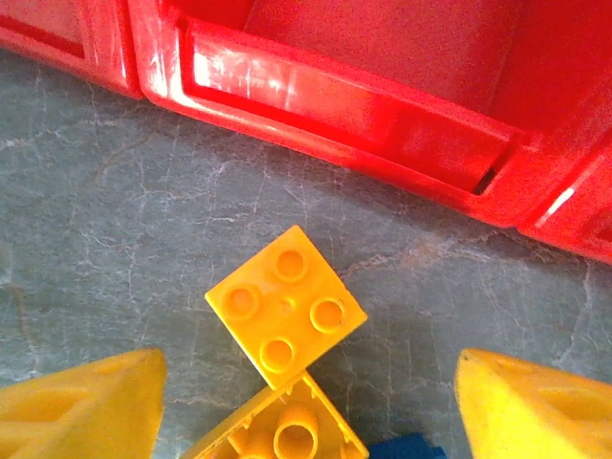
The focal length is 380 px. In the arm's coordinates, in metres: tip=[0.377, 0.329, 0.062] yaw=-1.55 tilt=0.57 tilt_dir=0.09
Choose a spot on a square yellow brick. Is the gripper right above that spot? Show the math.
Square yellow brick: at (287, 306)
Spot straight below the gripper: (311, 364)
Error right in the picture ≈ -0.007 m
Error up in the picture ≈ 0.014 m
Picture right, in the arm's axes = (cos(yaw), sin(yaw)) = (cos(-1.55), sin(-1.55)) = (0.021, -1.000)
Picture up, in the arm's axes = (-sin(yaw), cos(yaw)) = (1.000, 0.021)
Move = error right × picture right + error up × picture up = -0.007 × (0.021, -1.000) + 0.014 × (1.000, 0.021) = (0.014, 0.007) m
Goal = tip + move = (0.377, 0.329) + (0.014, 0.007) = (0.391, 0.336) m
Length of the move = √(0.014² + 0.007²) = 0.016 m
Lined up (within 0.02 m)? 0.016 < 0.02, so yes
